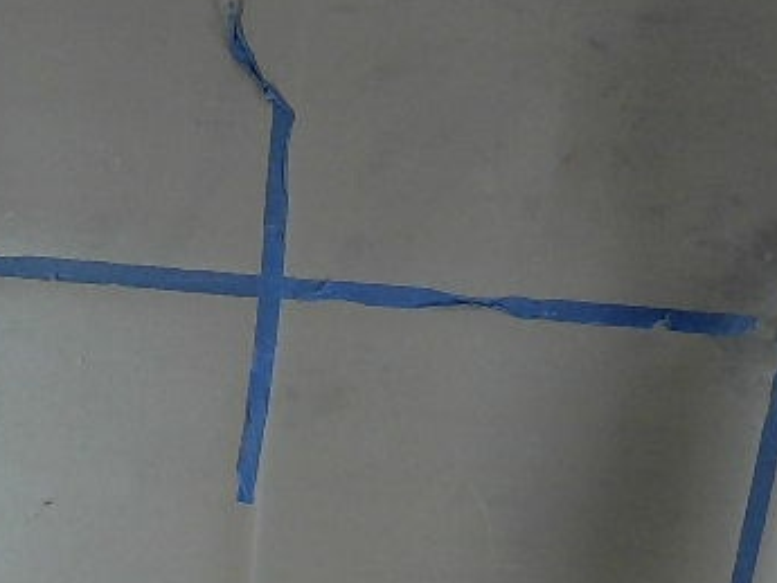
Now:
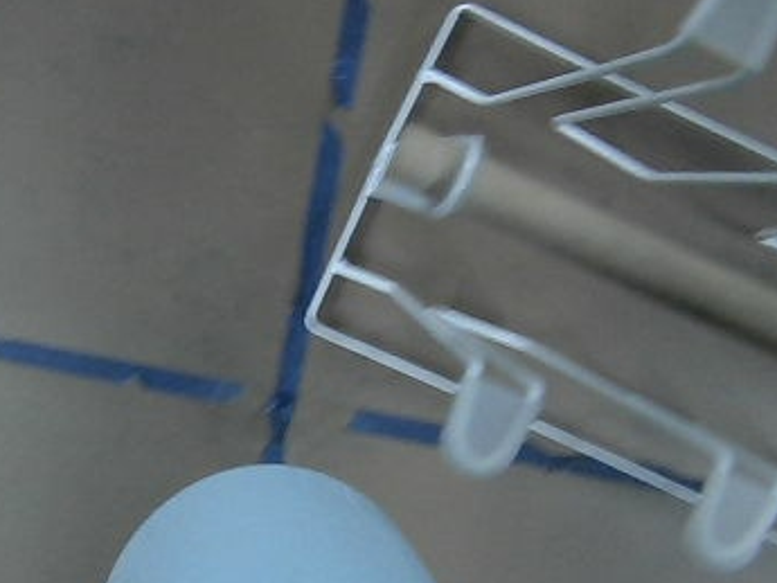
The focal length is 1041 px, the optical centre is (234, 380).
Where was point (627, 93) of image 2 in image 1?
out of view
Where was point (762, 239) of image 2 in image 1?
out of view
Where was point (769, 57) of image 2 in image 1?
out of view
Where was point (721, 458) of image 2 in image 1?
out of view
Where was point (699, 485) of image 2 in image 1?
out of view
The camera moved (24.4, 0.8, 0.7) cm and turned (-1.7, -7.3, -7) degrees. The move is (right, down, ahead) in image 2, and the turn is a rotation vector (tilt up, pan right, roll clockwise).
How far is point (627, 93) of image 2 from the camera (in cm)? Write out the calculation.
Match in image 1: out of view, so can't triangulate
Estimated depth: about 39.2 cm
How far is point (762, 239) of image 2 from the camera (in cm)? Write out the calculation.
Match in image 1: out of view, so can't triangulate
Estimated depth: about 39.7 cm
